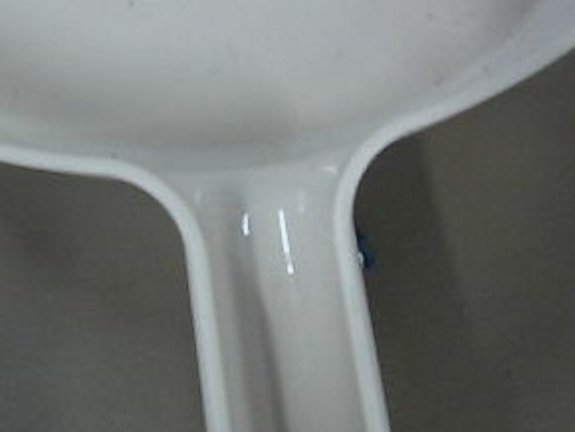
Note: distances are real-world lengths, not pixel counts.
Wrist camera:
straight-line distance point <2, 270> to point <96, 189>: 1.2 inches.
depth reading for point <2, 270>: 8.9 inches.
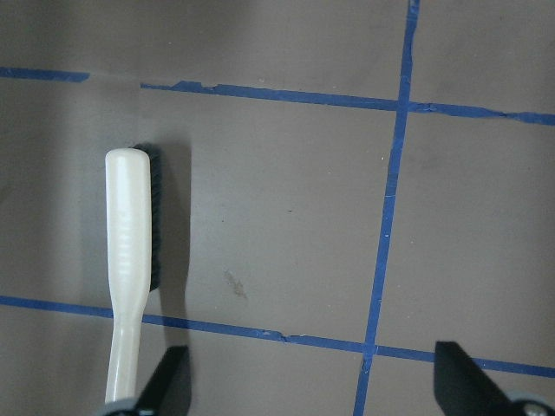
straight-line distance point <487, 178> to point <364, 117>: 5.0 inches.
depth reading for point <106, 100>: 15.3 inches.
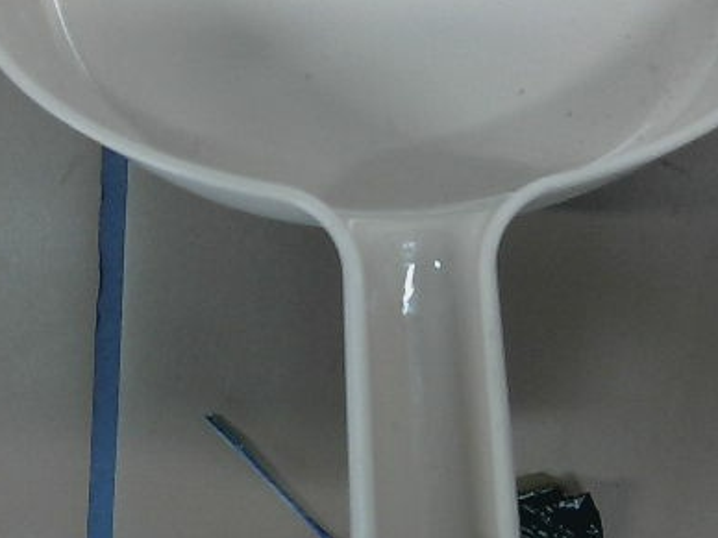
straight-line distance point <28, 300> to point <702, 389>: 9.5 inches.
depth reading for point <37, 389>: 12.6 inches.
